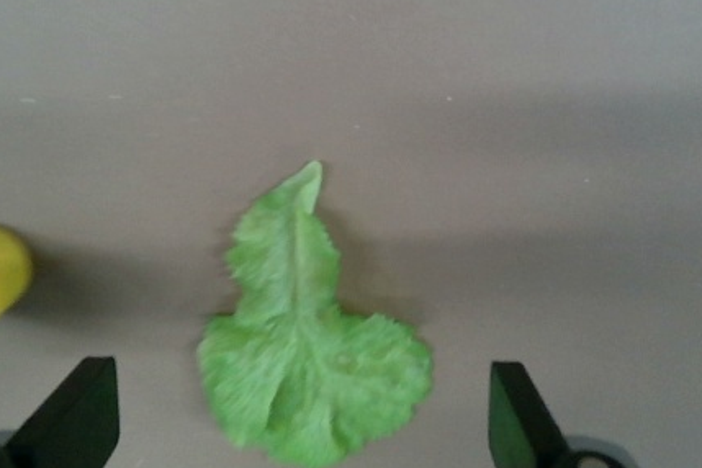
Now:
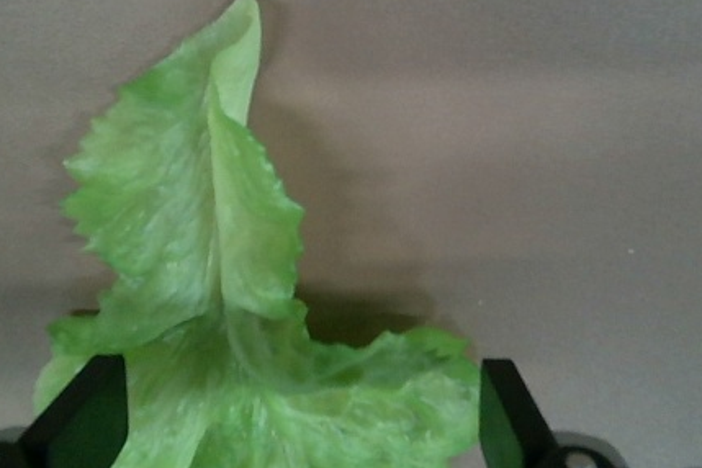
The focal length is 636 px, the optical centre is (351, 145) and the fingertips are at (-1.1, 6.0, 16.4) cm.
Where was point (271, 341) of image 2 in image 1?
[319, 323]
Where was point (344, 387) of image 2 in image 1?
[355, 356]
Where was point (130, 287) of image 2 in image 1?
[251, 297]
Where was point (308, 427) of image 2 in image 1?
[335, 380]
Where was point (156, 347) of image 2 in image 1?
[261, 330]
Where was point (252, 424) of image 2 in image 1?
[306, 378]
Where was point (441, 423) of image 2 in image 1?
[406, 379]
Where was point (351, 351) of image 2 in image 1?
[359, 334]
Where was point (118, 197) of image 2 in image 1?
[251, 251]
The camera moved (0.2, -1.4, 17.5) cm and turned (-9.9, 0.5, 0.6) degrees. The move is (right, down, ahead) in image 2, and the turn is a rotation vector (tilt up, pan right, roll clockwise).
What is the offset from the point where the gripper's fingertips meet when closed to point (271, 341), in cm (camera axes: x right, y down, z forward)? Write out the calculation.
In image 1: (319, 323)
Lens distortion: small
Without the rotation = (319, 323) rotated by (9.9, -0.5, -0.6) degrees = (316, 209)
Shift in y = 209 - 341 = -132 px
Pixels from centre = 209 - 145 = 64 px
Depth = (focal length * move down - pixels from centre * move ahead) / shift = (636 * (-1.4) - 64 * 17.5) / (-132) = (-890.4 - 1120) / (-132) = -2010.4 / (-132) = 15.2 cm
Right of the camera = (x - centre x) * depth / focal length = (271 - 351) * 15.2 / 636 = -1.9 cm
Down from the camera = (y - centre y) * depth / focal length = (341 - 145) * 15.2 / 636 = 4.7 cm
From the fingertips = (right, down, depth) - fingertips = (-1.9, 4.7, 15.2) - (-1.1, 6.0, 16.4) = (-0.8, -1.3, -1.2) cm
Between the fingers? maybe
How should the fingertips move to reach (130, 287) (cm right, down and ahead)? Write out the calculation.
In image 1: (251, 297)
Lens distortion: small
Without the rotation = (251, 297) rotated by (9.9, -0.5, -0.6) degrees = (249, 186)
Shift in x = 249 - 130 = 119 px
Pixels from centre = 249 - 351 = -102 px
Depth = (focal length * move right - pixels from centre * move ahead) / shift = (636 * 0.2 - (-102) * 17.5) / 119 = (127.2 - (-1785)) / 119 = 1912.2 / 119 = 16.1 cm
Right of the camera = (x - centre x) * depth / focal length = (130 - 351) * 16.1 / 636 = -5.6 cm
Down from the camera = (y - centre y) * depth / focal length = (287 - 145) * 16.1 / 636 = 3.6 cm
From the fingertips = (right, down, depth) - fingertips = (-5.6, 3.6, 16.1) - (-1.1, 6.0, 16.4) = (-4.5, -2.4, -0.3) cm
Between the fingers? no
